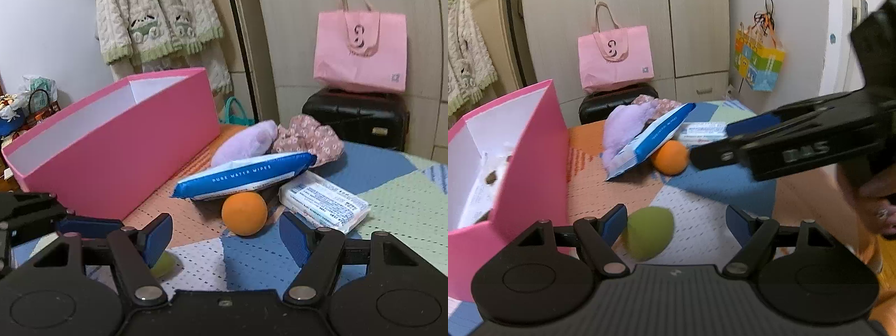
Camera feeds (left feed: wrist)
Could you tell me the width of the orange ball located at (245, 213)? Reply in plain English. Just about 0.041 m.
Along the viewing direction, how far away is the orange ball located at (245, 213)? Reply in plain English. Estimated at 0.216 m.
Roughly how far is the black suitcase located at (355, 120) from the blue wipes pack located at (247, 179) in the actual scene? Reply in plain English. About 0.641 m, straight-line.
